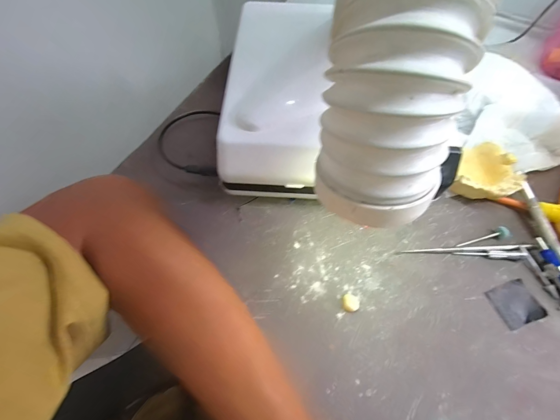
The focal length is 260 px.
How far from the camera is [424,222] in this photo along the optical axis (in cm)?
24.4

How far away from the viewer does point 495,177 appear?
9.80 inches

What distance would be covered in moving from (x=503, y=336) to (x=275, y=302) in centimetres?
18.5

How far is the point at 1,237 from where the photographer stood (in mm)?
139

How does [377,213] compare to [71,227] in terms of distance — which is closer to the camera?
[377,213]

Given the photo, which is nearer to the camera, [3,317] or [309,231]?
[3,317]

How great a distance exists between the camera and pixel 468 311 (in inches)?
8.38

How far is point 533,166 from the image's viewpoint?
9.84 inches

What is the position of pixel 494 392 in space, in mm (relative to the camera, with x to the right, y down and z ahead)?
(160, 136, 190)

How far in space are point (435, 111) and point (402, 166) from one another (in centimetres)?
2.2

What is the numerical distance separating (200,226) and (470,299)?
24.4 centimetres

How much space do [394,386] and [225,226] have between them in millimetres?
186

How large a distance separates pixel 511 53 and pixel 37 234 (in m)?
0.521

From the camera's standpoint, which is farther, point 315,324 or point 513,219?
point 513,219

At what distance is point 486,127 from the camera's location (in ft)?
0.864

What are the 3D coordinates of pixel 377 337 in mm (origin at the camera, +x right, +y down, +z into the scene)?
(78, 102, 205)

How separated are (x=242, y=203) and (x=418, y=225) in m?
0.170

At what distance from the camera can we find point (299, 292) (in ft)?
0.716

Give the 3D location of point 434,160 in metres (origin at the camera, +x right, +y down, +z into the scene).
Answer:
(0.065, -0.021, 0.108)

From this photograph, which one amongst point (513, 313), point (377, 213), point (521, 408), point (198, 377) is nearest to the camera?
point (377, 213)

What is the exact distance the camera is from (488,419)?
183 millimetres

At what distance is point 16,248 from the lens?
0.455 feet

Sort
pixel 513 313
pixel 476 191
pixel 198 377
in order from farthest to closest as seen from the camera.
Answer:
pixel 476 191, pixel 513 313, pixel 198 377
